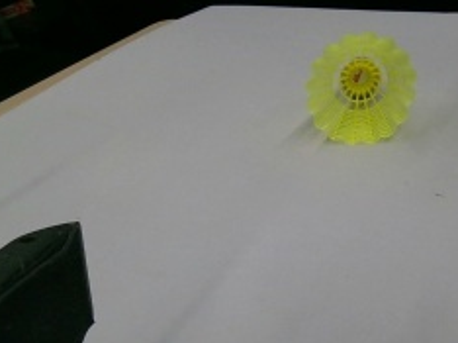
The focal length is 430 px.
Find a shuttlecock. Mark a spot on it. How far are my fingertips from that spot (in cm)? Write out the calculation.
Where the fingertips would meet: pixel (306, 242), depth: about 11.2 cm
Shuttlecock: pixel (361, 83), depth: about 26.1 cm
Ahead = object depth - fingertip depth = 26.1 - 11.2 = 14.9 cm
Right of the fingertips: about 4.7 cm
Down from the fingertips: about -9.6 cm
Total distance = sqrt(ahead^2 + right^2 + down^2) = sqrt(14.9^2 + 4.7^2 + (-9.6)^2) = 18.3 cm
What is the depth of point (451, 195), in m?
0.226
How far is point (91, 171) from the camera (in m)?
0.292
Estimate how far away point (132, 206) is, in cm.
25.6
